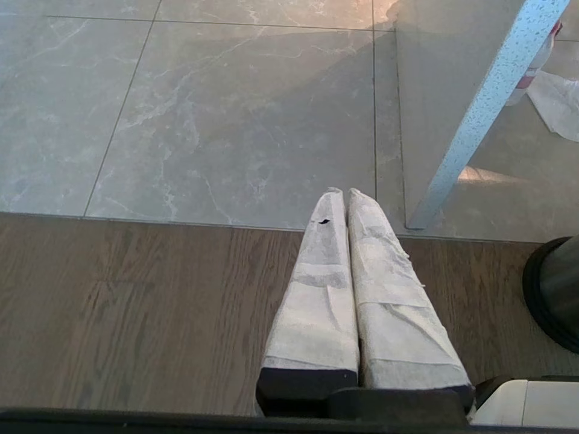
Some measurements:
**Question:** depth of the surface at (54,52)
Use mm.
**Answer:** 1059 mm.

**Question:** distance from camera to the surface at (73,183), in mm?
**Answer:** 868 mm from the camera.

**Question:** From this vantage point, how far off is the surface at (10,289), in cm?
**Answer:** Approximately 76 cm.

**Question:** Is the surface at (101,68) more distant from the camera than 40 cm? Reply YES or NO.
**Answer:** YES

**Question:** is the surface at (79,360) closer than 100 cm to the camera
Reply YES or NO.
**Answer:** YES

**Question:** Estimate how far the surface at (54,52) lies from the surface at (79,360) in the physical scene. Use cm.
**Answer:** Close to 82 cm.

